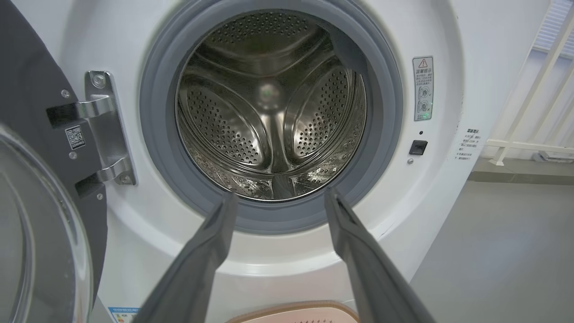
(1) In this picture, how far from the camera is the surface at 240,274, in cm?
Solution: 34.1 centimeters from the camera.
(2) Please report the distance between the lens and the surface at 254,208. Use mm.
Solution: Maybe 354 millimeters.
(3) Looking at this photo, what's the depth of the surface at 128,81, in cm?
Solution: The camera is 21.5 centimeters from the surface at 128,81.
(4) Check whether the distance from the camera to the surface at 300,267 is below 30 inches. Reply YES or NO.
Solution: YES
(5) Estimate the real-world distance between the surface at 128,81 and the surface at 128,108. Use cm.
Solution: 2.8 centimeters
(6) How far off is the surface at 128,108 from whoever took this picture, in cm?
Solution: I'd estimate 22.5 centimeters.
